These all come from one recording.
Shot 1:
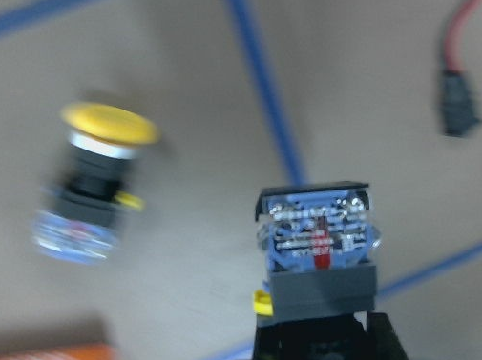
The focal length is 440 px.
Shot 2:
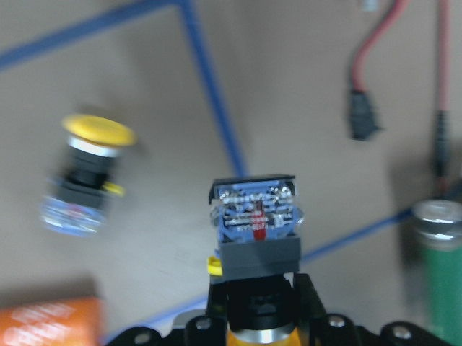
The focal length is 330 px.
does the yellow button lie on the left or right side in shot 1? left
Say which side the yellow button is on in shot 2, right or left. left
